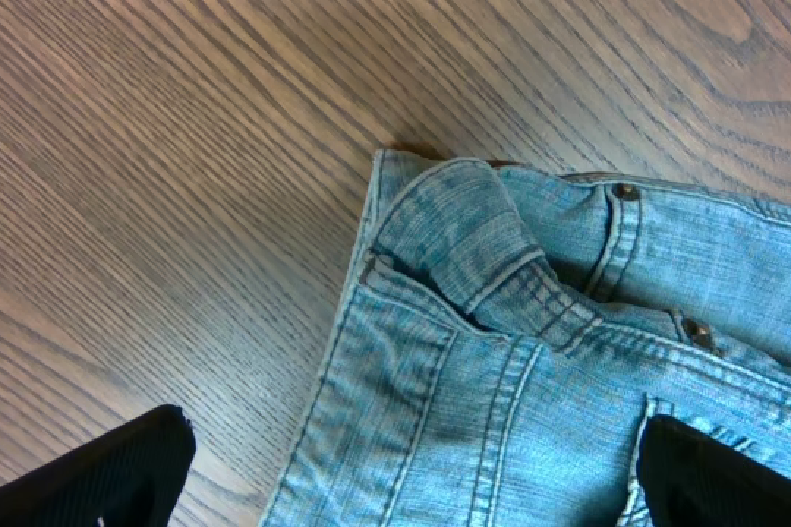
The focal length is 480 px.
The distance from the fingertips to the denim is 11.3 cm.
